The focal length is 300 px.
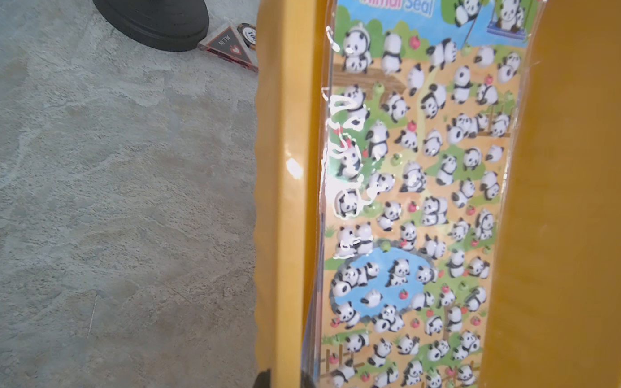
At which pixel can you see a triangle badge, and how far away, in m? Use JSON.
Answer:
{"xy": [228, 45], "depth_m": 0.329}

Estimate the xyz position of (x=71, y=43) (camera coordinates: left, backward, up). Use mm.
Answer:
(194, -237, 114)

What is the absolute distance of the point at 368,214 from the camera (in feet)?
0.49

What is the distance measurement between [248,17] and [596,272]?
39.1cm

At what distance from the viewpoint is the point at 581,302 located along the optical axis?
166 millimetres

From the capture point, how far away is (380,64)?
5.45 inches

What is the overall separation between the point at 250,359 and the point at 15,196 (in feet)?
0.58

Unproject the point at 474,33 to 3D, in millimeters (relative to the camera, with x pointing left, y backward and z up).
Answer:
(-79, -155, 73)

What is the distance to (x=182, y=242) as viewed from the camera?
0.21 m

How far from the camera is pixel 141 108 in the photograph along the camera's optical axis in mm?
244

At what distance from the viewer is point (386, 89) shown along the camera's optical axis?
14.2 centimetres

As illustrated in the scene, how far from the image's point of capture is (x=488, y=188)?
18.0cm

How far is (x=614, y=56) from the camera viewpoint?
15.4 centimetres

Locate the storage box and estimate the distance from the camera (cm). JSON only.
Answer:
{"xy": [568, 210], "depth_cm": 17.1}

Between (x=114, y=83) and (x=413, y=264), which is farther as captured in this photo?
(x=114, y=83)

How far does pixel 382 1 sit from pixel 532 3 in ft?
0.28

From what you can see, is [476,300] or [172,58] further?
[172,58]

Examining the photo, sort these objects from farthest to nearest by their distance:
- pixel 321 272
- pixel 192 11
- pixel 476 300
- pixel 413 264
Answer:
pixel 192 11
pixel 476 300
pixel 413 264
pixel 321 272

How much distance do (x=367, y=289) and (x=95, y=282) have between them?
6.37 inches
